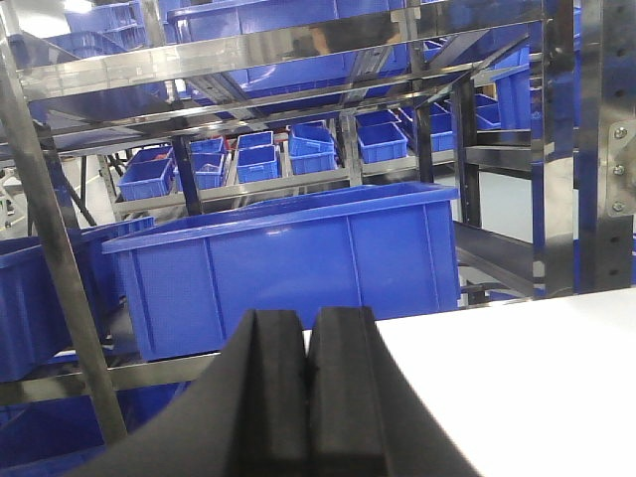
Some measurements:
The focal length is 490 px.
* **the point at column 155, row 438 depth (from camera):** 0.071 m
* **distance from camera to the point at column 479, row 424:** 0.387 m
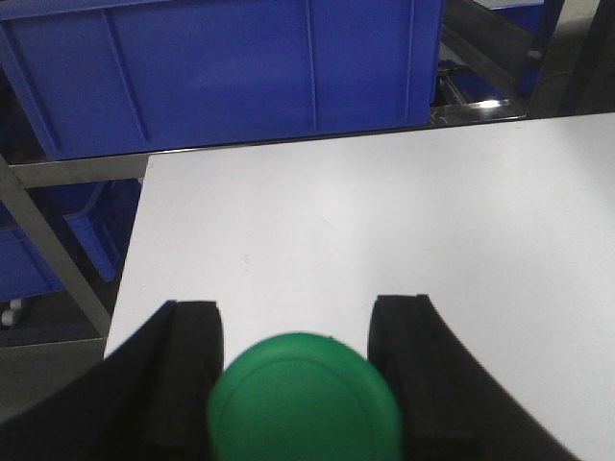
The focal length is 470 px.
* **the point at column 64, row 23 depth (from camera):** 0.441 m
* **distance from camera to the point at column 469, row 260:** 0.338 m
